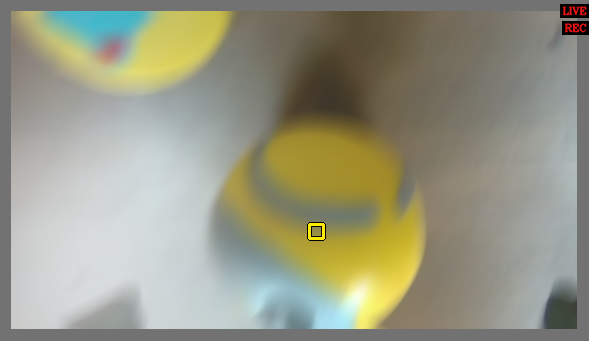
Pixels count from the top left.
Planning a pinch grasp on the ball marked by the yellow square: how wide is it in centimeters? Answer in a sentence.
To grasp the ball marked by the yellow square, the gripper must open about 5.5cm.

